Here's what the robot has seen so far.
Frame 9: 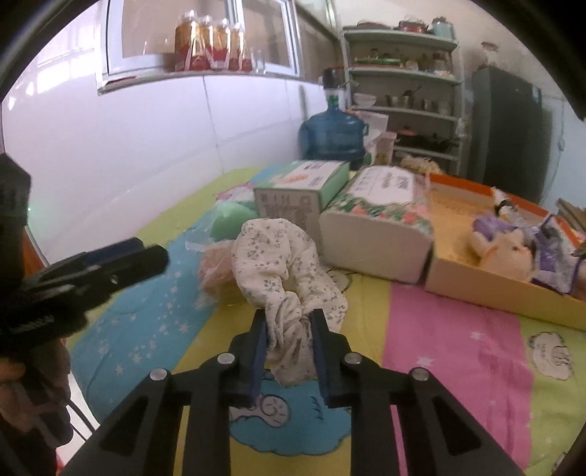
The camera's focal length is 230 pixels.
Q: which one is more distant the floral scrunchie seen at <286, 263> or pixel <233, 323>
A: pixel <233, 323>
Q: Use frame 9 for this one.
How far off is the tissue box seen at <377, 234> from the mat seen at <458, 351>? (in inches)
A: 4.1 in
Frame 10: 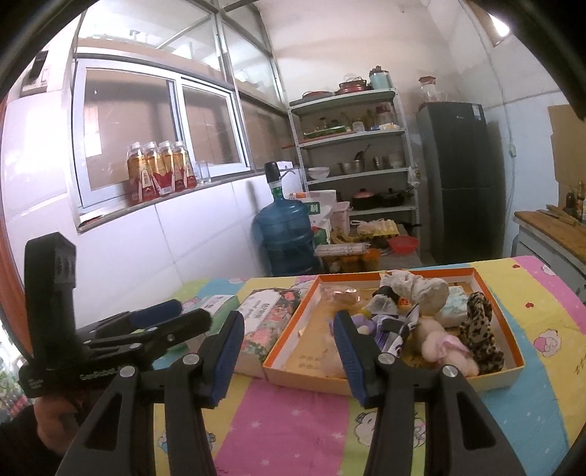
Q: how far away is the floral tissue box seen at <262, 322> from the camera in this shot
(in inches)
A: 11.1 in
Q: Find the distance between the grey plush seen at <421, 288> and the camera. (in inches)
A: 8.8 in
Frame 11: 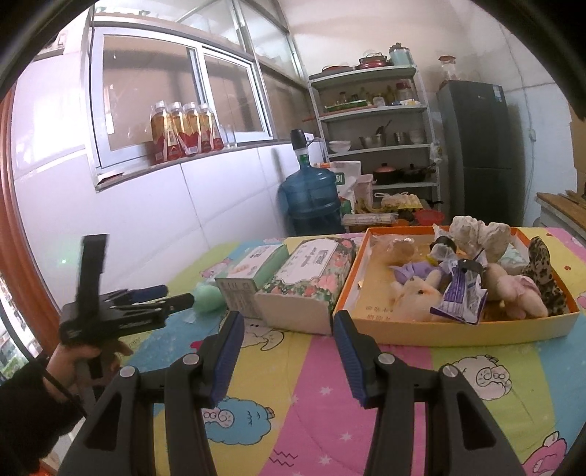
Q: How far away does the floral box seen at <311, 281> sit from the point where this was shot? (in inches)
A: 9.1 in
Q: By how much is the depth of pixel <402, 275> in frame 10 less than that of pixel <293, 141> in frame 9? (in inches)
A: 23.2 in
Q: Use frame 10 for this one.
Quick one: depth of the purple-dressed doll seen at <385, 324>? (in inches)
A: 8.6 in
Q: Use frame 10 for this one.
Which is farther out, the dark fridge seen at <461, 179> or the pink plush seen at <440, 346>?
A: the dark fridge
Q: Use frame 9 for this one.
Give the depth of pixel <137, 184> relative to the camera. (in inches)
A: 12.7 in
